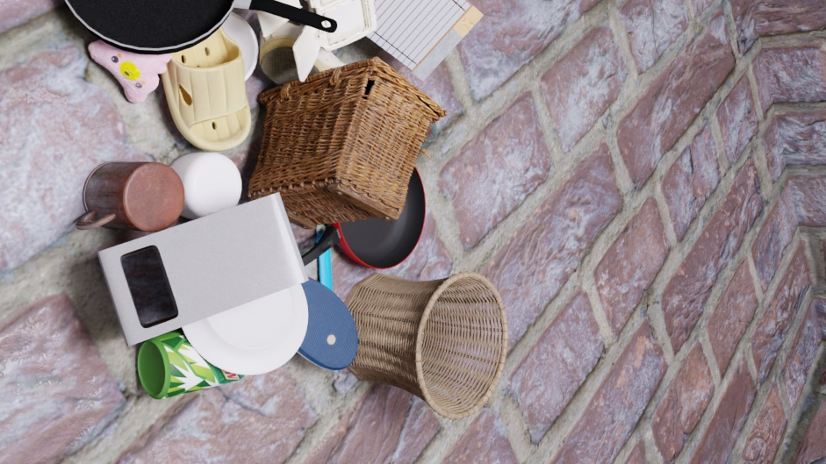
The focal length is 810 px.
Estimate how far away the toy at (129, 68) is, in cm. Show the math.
Opposite edges: (87, 46), (168, 63)
Actual span ≈ 10.6 cm
Span in pixels = √((168 - 87)² + (63 - 46)²) = 83 px
Depth = focal length × actual span / span in pixels = 810 × 10.6 / 83 = 103.4 cm
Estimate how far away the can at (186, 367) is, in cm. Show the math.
Opposite edges: (153, 398), (242, 375)
Actual span ≈ 12.5 cm
Span in pixels = √((242 - 153)² + (398 - 375)²) = 92 px
Depth = focal length × actual span / span in pixels = 810 × 12.5 / 92 = 110.1 cm
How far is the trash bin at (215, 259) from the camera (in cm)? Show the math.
Opposite edges: (110, 297), (294, 235)
Actual span ≈ 24.4 cm
Span in pixels = √((294 - 110)² + (297 - 235)²) = 194 px
Depth = focal length × actual span / span in pixels = 810 × 24.4 / 194 = 101.9 cm
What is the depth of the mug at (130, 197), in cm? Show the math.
Opposite edges: (82, 193), (184, 199)
Actual span ≈ 12.8 cm
Span in pixels = √((184 - 82)² + (199 - 193)²) = 102 px
Depth = focal length × actual span / span in pixels = 810 × 12.8 / 102 = 101.6 cm
